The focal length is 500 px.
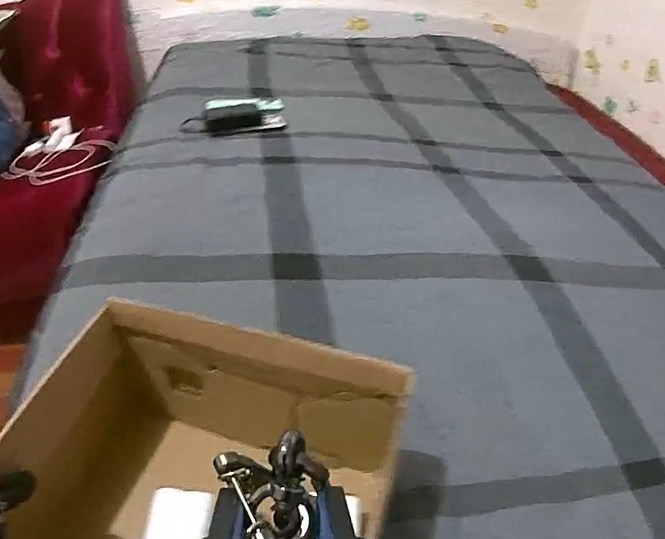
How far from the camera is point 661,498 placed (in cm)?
34.2

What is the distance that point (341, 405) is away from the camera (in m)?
0.320

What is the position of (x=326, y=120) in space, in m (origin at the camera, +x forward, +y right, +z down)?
(1.010, -0.008, -0.312)

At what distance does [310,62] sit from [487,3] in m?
0.786

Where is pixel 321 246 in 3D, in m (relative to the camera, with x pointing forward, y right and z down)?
(0.615, -0.013, -0.029)

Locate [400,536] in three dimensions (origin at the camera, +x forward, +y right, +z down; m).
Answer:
(0.310, 0.051, 0.183)

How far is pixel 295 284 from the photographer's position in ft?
1.790

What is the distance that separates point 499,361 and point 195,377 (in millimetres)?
293

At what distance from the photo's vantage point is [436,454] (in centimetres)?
37.2

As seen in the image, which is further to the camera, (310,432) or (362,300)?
(362,300)

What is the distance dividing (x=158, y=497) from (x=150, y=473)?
35 millimetres

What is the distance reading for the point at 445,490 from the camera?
0.346 meters

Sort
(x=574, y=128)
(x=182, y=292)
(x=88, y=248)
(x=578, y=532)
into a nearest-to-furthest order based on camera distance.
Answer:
(x=578, y=532) < (x=182, y=292) < (x=88, y=248) < (x=574, y=128)

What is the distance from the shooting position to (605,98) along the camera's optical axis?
1605mm

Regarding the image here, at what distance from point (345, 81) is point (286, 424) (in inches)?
43.79

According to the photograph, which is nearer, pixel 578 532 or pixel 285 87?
pixel 578 532

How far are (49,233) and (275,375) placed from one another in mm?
969

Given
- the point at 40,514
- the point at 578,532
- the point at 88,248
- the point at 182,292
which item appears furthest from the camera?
the point at 88,248

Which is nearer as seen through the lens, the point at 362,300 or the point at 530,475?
the point at 530,475

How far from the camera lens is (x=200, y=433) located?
37.0 centimetres

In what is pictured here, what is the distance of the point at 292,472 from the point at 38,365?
40.6 cm

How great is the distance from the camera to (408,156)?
2.914 ft

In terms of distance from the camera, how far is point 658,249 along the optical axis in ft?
2.320
